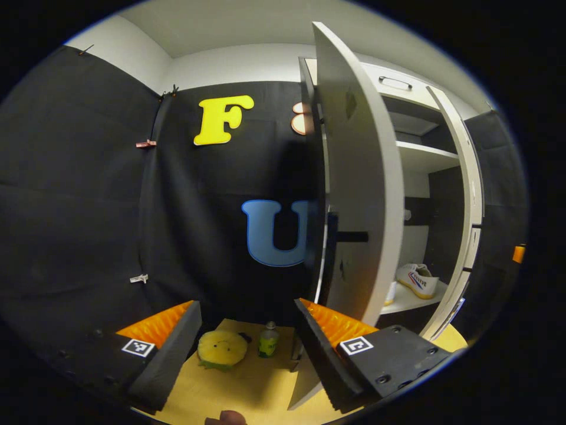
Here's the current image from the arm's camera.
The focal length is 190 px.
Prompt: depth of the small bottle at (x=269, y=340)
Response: 0.528 m

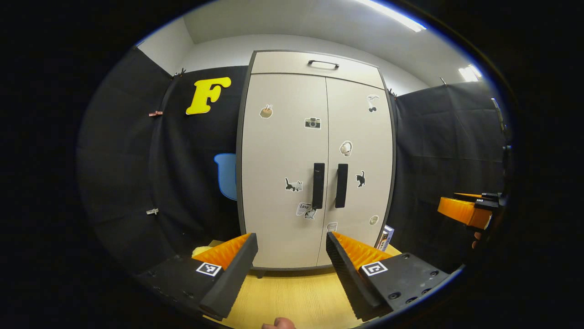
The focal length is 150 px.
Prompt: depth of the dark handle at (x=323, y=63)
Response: 0.401 m

